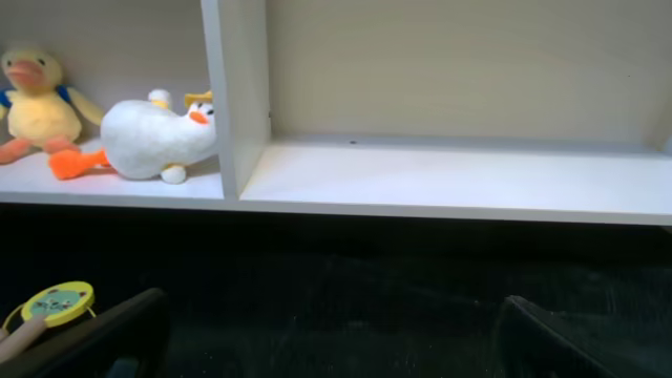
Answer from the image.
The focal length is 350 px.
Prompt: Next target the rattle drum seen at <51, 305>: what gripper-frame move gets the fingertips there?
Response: To land the fingertips on the rattle drum seen at <51, 305>, translate the gripper 9.5 inches left, 5.8 inches down and 5.2 inches forward.

